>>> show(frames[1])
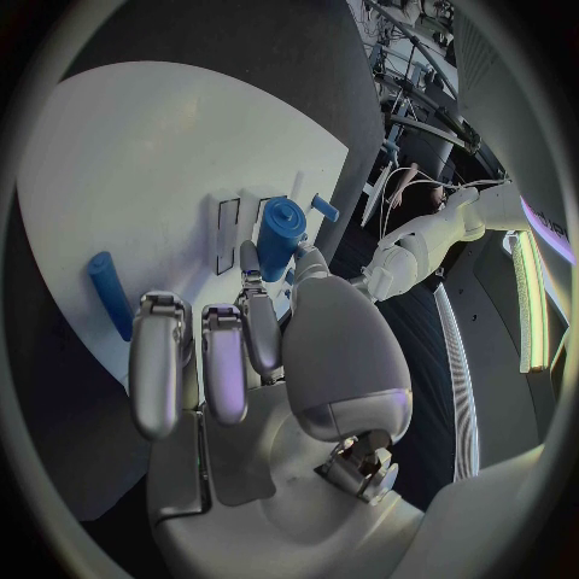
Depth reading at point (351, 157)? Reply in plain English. I'd say 294 millimetres.
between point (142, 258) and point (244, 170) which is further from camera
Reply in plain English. The more distant is point (244, 170).
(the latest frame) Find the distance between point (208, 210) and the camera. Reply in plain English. About 106 millimetres from the camera.
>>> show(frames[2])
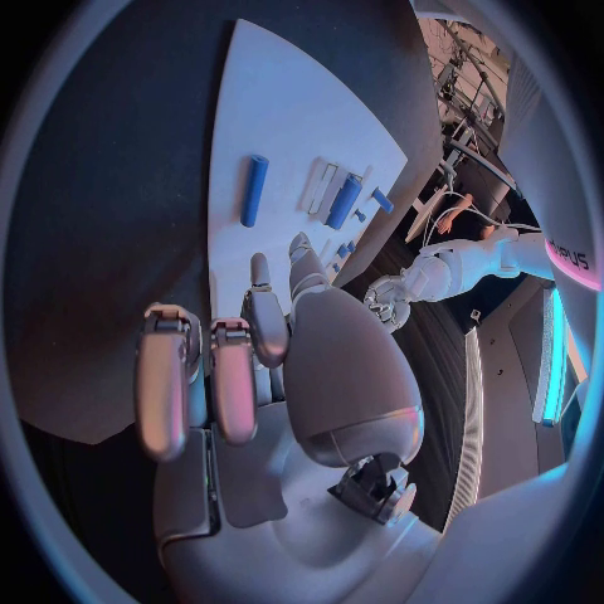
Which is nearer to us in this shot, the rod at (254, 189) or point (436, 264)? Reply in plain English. the rod at (254, 189)
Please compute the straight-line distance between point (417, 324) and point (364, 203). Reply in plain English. The distance is about 1570 millimetres.
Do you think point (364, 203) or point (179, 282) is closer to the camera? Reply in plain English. I'd say point (179, 282).
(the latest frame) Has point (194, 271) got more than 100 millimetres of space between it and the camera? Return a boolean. True
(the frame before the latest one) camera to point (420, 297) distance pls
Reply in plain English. 1822 millimetres from the camera.
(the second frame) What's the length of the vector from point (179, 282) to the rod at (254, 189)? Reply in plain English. It's about 106 millimetres.
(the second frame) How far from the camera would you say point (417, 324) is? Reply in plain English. It's about 1407 millimetres away.
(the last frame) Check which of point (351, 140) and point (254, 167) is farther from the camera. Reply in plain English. Point (351, 140) is the more distant one.
